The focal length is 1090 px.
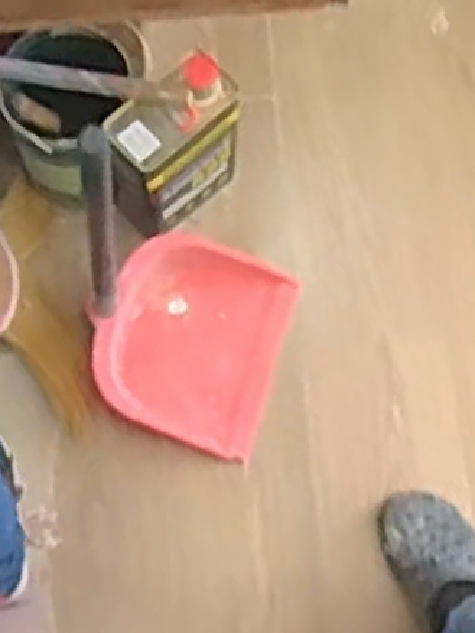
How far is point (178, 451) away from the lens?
1.49 meters

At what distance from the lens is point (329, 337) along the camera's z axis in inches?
61.44

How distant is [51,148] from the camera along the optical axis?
4.642ft

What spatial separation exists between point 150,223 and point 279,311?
22.8 centimetres

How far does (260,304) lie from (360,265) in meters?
0.17

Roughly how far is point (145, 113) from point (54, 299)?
0.32m

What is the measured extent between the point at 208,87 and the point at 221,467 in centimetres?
51.0

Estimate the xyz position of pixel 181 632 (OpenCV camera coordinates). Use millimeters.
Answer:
(-76, 427, 1448)

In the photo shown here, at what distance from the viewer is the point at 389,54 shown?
5.572 feet

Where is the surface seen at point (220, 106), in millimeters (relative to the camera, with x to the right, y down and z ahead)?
(-23, -266, 1394)

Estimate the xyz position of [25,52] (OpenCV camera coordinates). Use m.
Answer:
(-0.275, -0.339, 1.404)

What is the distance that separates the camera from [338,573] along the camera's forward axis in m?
1.48

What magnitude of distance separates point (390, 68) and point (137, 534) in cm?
80.0

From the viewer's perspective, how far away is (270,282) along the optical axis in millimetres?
1567

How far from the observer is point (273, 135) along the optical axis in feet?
5.38

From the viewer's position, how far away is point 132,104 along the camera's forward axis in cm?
137.5

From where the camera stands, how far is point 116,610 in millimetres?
1453
